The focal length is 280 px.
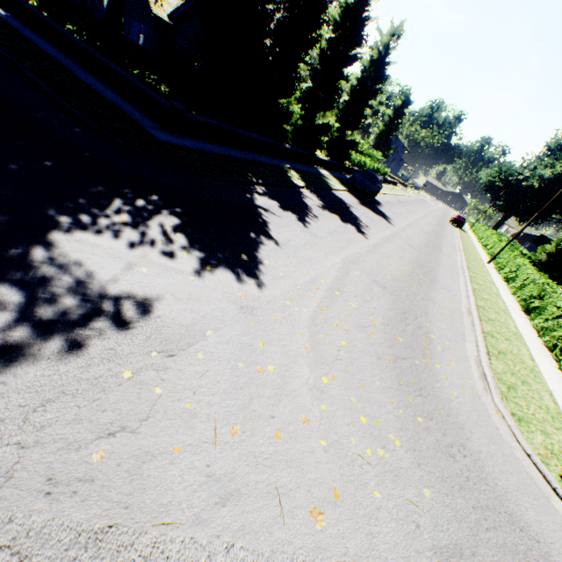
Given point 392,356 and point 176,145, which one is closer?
point 392,356

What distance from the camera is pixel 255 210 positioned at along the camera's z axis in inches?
324

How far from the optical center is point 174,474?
7.77 feet

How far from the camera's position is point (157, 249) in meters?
4.61

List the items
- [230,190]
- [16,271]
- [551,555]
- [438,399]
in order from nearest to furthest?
1. [16,271]
2. [551,555]
3. [438,399]
4. [230,190]

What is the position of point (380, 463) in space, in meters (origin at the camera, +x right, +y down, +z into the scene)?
(1.21, 2.20, 3.40)

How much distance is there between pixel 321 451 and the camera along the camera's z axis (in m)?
3.15

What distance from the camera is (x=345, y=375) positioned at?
4352 mm

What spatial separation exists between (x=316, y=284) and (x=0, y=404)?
516 cm

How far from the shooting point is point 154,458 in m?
2.39

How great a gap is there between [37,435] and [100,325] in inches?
46.5

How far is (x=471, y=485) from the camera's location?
12.5 ft

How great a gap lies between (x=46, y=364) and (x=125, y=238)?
2.40 metres

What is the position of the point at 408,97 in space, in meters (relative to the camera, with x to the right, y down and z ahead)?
(26.56, -38.24, 58.41)

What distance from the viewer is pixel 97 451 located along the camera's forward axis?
7.39ft

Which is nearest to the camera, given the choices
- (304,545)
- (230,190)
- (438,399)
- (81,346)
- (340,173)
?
(304,545)

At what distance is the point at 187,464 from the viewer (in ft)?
8.11

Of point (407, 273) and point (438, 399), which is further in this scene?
point (407, 273)

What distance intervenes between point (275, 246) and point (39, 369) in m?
5.06

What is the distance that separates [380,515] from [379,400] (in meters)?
1.56

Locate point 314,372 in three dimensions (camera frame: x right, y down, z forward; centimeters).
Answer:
(49, 133, 408)

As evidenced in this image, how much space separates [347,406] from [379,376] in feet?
3.79
